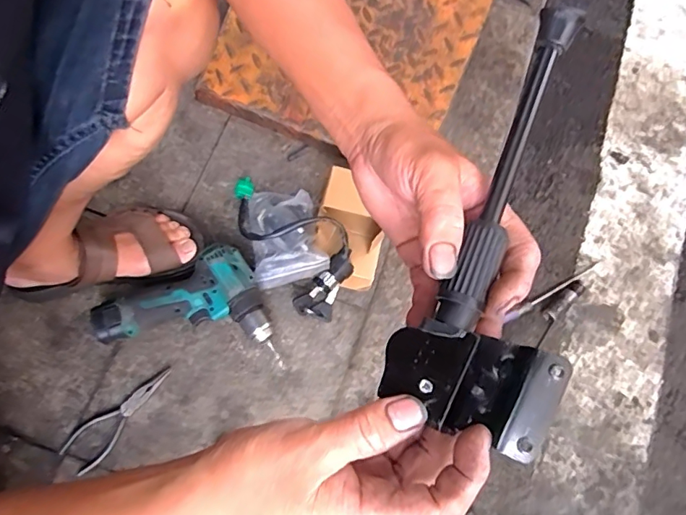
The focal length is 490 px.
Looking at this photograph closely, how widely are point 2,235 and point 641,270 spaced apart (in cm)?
83.1

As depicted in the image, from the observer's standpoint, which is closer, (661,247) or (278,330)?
(278,330)

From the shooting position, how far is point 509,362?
26.3cm

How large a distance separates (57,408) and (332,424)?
52.9 centimetres

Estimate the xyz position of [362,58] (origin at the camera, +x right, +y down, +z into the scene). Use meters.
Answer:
(0.013, -0.133, 0.331)

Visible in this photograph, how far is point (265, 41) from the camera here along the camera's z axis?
36.3 cm

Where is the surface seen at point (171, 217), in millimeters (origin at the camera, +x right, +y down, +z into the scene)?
(-241, -56, 689)

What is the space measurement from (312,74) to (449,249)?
167mm

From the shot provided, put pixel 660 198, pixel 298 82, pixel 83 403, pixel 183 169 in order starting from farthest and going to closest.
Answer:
pixel 660 198, pixel 183 169, pixel 83 403, pixel 298 82

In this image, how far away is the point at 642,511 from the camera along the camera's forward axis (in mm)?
677

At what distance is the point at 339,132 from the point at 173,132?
0.484 m

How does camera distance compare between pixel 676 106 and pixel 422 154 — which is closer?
pixel 422 154

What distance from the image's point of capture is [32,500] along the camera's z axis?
0.935 feet

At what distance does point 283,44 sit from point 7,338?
1.821ft

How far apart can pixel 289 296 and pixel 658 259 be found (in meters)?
0.583

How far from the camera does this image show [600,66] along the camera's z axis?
90.2 centimetres

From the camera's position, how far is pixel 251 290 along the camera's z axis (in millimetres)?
649

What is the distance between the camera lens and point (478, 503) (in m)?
0.685

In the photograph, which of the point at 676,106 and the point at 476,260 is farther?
the point at 676,106

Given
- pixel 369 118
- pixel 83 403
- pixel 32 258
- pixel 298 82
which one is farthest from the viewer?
pixel 83 403

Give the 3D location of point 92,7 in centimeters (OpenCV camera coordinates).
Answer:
(-16.7, -16.6, 32.5)

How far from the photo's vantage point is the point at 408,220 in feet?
1.086

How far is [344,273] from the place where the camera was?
26.54 inches
